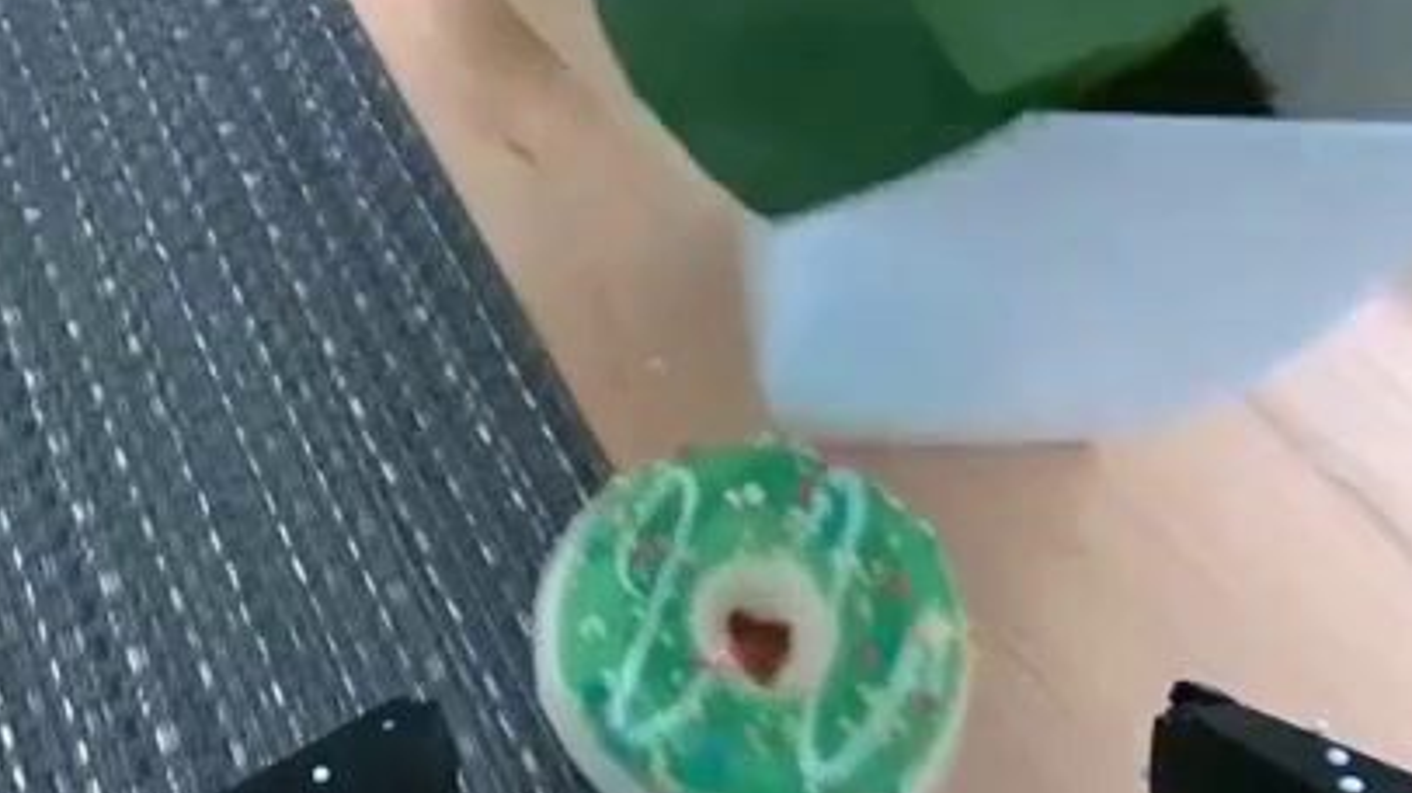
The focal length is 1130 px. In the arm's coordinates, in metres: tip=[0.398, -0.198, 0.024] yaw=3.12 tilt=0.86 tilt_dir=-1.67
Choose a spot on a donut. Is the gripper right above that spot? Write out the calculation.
Donut: pixel (745, 599)
Going straight down, the gripper lands at: (786, 757)
Error right in the picture: about -0.004 m
Error up in the picture: about 0.019 m
Picture right, in the arm's axes = (cos(yaw), sin(yaw)) = (cos(3.12), sin(3.12)) = (-1.000, 0.022)
Picture up, in the arm's axes = (-sin(yaw), cos(yaw)) = (-0.022, -1.000)
Move = error right * picture right + error up * picture up = -0.004 * (-1.000, 0.022) + 0.019 * (-0.022, -1.000) = (0.004, -0.019) m
New position = tip + move = (0.398, -0.198) + (0.004, -0.019) = (0.402, -0.217) m
Length of the move = sqrt(0.004^2 + (-0.019)^2) = 0.019 m
Lined up (within 0.02 m)? 0.019 < 0.02, so yes
